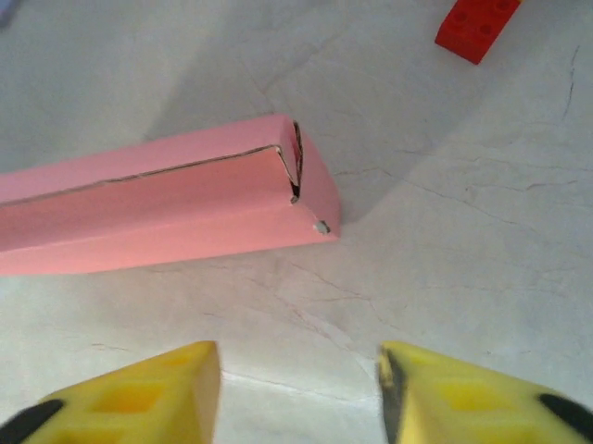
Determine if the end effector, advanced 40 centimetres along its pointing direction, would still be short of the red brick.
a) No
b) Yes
a
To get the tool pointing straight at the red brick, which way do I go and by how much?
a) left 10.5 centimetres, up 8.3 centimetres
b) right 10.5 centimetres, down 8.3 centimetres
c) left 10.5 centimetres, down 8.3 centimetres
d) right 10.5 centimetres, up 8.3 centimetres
d
